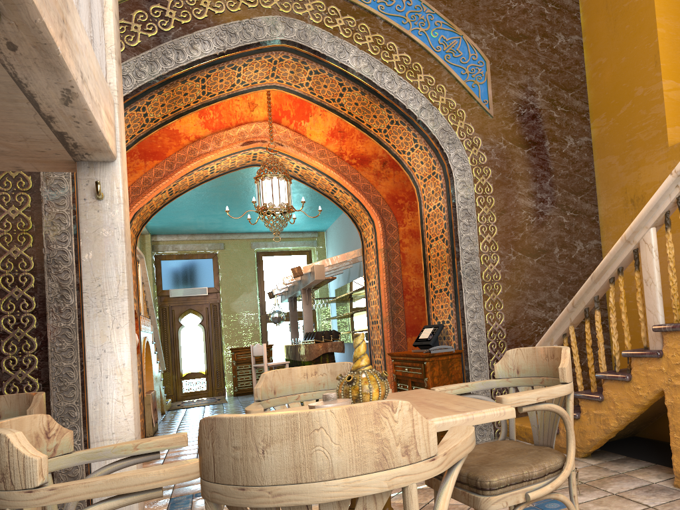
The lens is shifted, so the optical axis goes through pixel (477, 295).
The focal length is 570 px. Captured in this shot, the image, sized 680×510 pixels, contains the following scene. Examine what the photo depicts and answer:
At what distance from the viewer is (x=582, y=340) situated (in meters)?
7.08

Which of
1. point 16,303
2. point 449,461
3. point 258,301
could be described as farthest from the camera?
point 258,301

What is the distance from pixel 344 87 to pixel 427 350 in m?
3.18

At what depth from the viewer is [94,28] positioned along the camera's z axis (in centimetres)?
308

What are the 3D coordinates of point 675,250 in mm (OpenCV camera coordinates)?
(2160, -497, 6173)

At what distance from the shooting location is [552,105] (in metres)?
7.17

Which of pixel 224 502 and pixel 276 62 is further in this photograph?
pixel 276 62

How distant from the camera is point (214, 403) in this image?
13.5 m

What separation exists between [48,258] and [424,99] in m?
3.87

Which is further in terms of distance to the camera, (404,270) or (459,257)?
(404,270)

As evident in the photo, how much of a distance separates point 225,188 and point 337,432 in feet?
36.6

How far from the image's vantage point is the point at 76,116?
2.61 m

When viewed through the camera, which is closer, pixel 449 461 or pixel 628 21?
pixel 449 461

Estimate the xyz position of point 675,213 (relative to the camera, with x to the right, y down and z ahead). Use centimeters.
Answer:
(214, -89, 615)

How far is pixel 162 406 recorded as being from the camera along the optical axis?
12.0 m

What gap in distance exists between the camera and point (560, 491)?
168 inches

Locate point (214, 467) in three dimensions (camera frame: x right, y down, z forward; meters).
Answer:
(-0.64, 0.42, 1.39)

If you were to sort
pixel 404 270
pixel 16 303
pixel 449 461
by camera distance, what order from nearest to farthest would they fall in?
pixel 449 461 < pixel 16 303 < pixel 404 270

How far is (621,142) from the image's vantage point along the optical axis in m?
6.87

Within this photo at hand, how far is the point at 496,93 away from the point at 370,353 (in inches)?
208

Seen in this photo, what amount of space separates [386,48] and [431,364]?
141 inches

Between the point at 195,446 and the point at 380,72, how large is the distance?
18.2 feet

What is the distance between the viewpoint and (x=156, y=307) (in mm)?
14878
